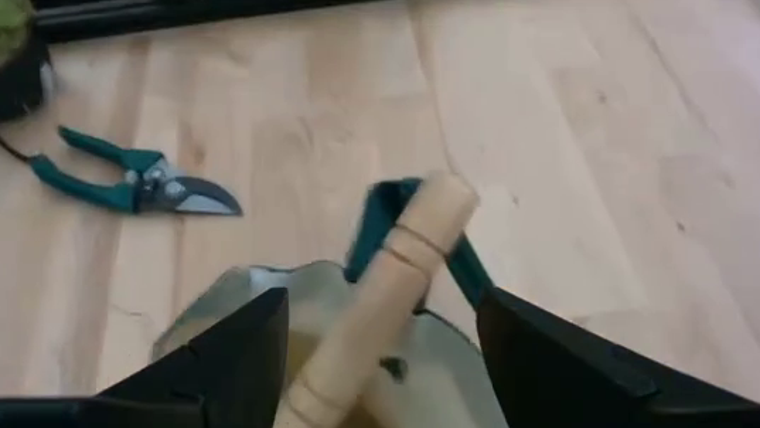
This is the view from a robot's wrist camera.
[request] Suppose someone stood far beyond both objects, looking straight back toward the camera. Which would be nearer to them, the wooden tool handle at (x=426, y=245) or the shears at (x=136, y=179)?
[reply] the shears
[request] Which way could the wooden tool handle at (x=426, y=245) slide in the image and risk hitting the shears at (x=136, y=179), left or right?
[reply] left
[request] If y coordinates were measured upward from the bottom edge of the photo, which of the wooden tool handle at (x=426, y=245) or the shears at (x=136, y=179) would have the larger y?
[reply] the shears
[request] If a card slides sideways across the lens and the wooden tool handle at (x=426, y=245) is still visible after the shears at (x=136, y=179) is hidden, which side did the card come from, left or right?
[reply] left
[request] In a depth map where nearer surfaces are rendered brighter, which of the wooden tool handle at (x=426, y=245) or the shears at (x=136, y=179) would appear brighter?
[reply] the wooden tool handle
